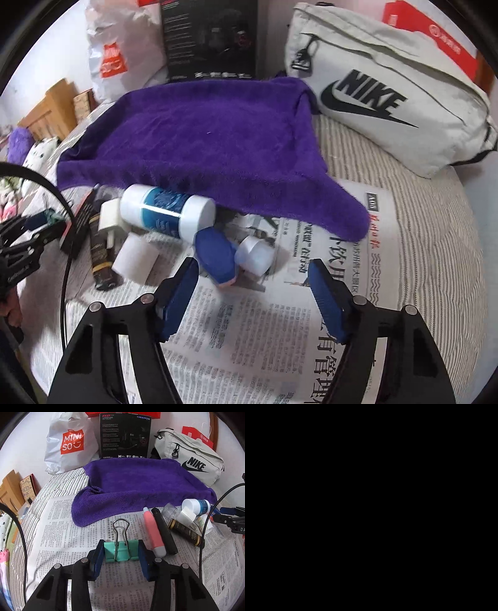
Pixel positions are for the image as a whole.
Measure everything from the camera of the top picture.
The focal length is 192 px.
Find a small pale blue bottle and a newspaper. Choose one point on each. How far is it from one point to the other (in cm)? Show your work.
Small pale blue bottle: pixel (255, 253), depth ~ 12.7 cm
Newspaper: pixel (264, 339), depth ~ 10.7 cm
Difference in the image plane ~ 5.8 cm
Depth difference = 12.7 - 10.7 = 2.0 cm
Total distance = sqrt(difference in the image plane**2 + depth difference**2) = sqrt(5.8**2 + 2.0**2) = 6.1 cm
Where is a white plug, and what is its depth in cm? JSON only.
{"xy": [109, 218], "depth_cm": 12.9}
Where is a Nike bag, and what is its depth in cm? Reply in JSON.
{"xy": [389, 92], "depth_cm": 16.2}
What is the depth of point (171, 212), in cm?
12.5
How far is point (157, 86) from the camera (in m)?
0.262
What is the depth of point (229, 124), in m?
0.230
